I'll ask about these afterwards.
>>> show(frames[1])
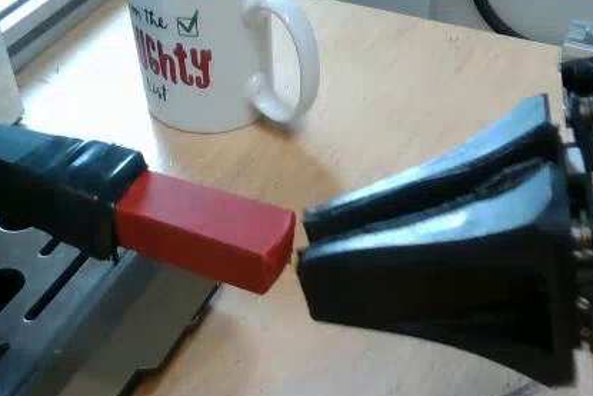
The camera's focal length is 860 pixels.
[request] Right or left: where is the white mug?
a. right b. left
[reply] b
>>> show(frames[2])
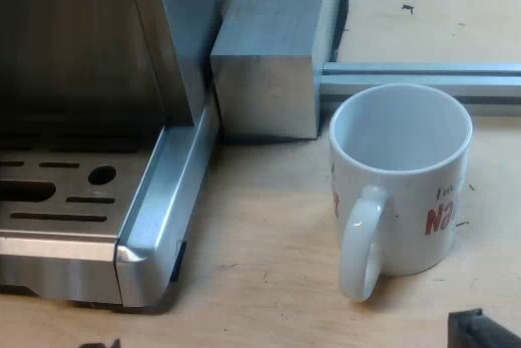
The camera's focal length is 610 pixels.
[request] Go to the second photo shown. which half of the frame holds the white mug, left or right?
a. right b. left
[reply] a
